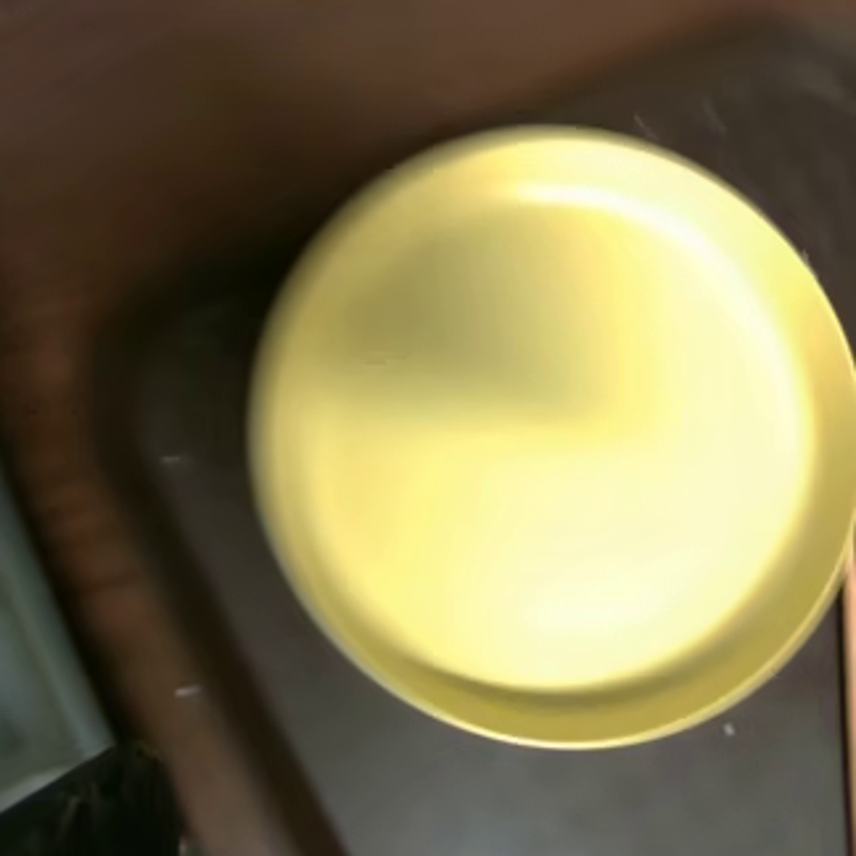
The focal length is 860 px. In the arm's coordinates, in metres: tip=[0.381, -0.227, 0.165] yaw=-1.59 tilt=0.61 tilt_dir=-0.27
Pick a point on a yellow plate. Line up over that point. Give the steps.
Yellow plate: pixel (561, 463)
Spot straight below the gripper: (426, 661)
Error right in the image: about 0.042 m
Error up in the image: about 0.062 m
Image right, in the arm's axes = (cos(yaw), sin(yaw)) = (cos(-1.59), sin(-1.59)) = (-0.019, -1.000)
Image up, in the arm's axes = (-sin(yaw), cos(yaw)) = (1.000, -0.019)
Move = error right * image right + error up * image up = 0.042 * (-0.019, -1.000) + 0.062 * (1.000, -0.019) = (0.061, -0.043) m
Target = tip + move = (0.381, -0.227) + (0.061, -0.043) = (0.442, -0.270) m
Distance to move = sqrt(0.061^2 + (-0.043)^2) = 0.075 m
Lined up before the move (within 0.02 m)? 0.075 >= 0.02, so no
